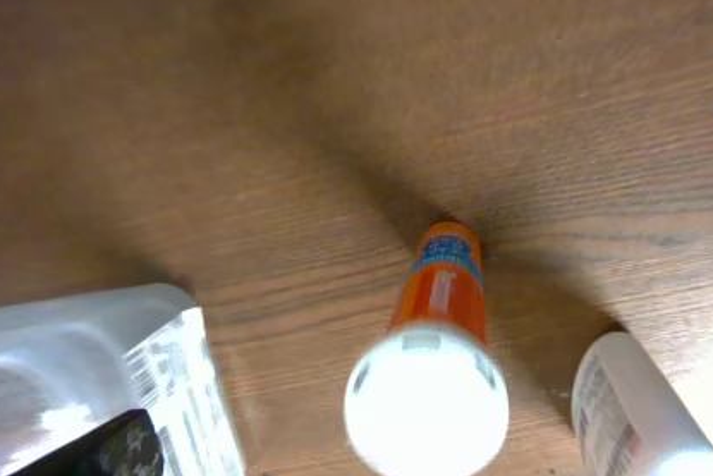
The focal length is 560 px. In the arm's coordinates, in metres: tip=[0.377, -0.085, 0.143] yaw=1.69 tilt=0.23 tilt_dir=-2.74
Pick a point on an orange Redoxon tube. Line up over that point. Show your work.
Orange Redoxon tube: at (442, 291)
Going straight down, the gripper lands at: (431, 382)
Offset right in the picture ≈ 0.001 m
Offset up in the picture ≈ 0.005 m
Picture right, in the arm's axes = (cos(yaw), sin(yaw)) = (cos(1.69), sin(1.69)) = (-0.119, 0.993)
Picture up, in the arm's axes = (-sin(yaw), cos(yaw)) = (-0.993, -0.119)
Move = offset right · picture right + offset up · picture up = 0.001 · (-0.119, 0.993) + 0.005 · (-0.993, -0.119) = (-0.005, 0.000) m
Goal = tip + move = (0.377, -0.085) + (-0.005, 0.000) = (0.372, -0.085) m
Distance to move = √((-0.005)² + 0.000²) = 0.005 m
Lined up already (within 0.02 m)? 0.005 < 0.02, so yes
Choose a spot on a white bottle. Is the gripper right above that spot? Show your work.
White bottle: at (660, 473)
Going straight down, the gripper lands at: (431, 382)
Offset right in the picture ≈ 0.065 m
Offset up in the picture ≈ -0.048 m
Picture right, in the arm's axes = (cos(yaw), sin(yaw)) = (cos(1.69), sin(1.69)) = (-0.119, 0.993)
Picture up, in the arm's axes = (-sin(yaw), cos(yaw)) = (-0.993, -0.119)
Move = offset right · picture right + offset up · picture up = 0.065 · (-0.119, 0.993) + (-0.048) · (-0.993, -0.119) = (0.040, 0.070) m
Goal = tip + move = (0.377, -0.085) + (0.040, 0.070) = (0.417, -0.015) m
Distance to move = √(0.040² + 0.070²) = 0.081 m
Lined up (within 0.02 m)? 0.081 ≥ 0.02, so no
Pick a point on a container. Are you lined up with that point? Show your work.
Container: at (4, 378)
Going straight down, the gripper lands at: (431, 382)
Offset right in the picture ≈ -0.226 m
Offset up in the picture ≈ -0.077 m
Picture right, in the arm's axes = (cos(yaw), sin(yaw)) = (cos(1.69), sin(1.69)) = (-0.119, 0.993)
Picture up, in the arm's axes = (-sin(yaw), cos(yaw)) = (-0.993, -0.119)
Move = offset right · picture right + offset up · picture up = -0.226 · (-0.119, 0.993) + (-0.077) · (-0.993, -0.119) = (0.103, -0.215) m
Goal = tip + move = (0.377, -0.085) + (0.103, -0.215) = (0.480, -0.300) m
Distance to move = √(0.103² + (-0.215)²) = 0.238 m
Lined up (within 0.02 m)? 0.238 ≥ 0.02, so no
